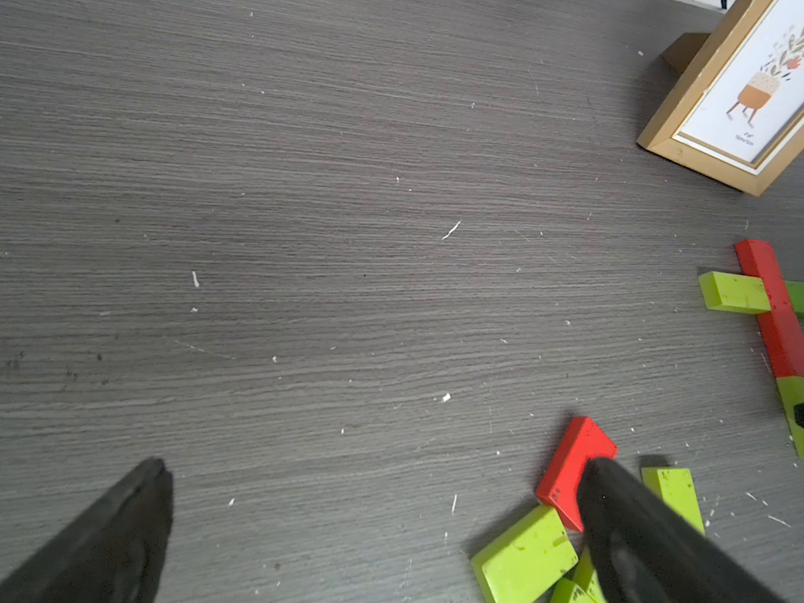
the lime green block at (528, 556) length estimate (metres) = 0.062
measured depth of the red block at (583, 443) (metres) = 0.283
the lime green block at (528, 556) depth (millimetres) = 247
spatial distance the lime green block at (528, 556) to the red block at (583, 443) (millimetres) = 77
